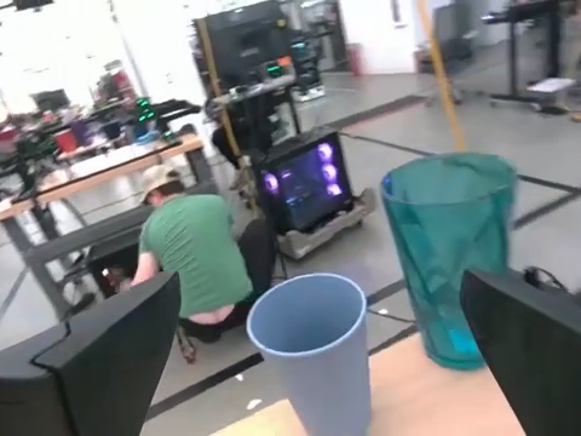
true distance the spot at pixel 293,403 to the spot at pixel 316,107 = 5.01 metres.
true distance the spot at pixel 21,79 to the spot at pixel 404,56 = 4.85 metres.
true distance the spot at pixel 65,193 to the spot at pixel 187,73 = 1.87 metres.
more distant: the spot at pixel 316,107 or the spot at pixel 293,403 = The spot at pixel 316,107.
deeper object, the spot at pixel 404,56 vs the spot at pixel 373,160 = The spot at pixel 404,56.
